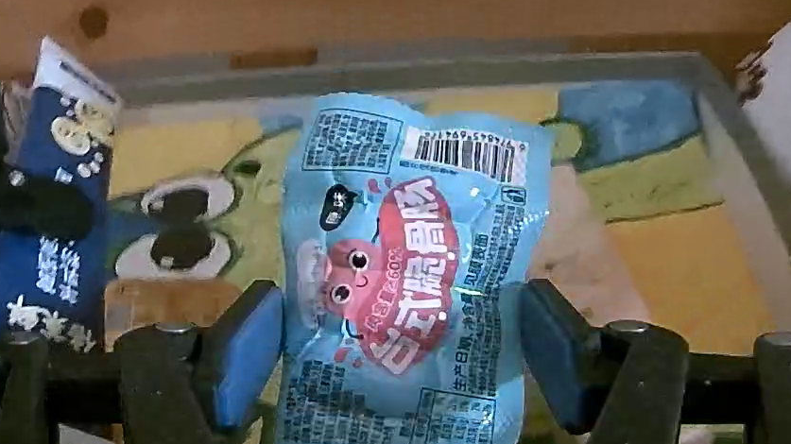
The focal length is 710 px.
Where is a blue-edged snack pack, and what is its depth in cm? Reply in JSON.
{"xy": [412, 219], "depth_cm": 13.1}
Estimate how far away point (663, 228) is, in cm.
26.3
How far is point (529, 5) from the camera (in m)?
0.355
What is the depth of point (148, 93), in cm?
38.6
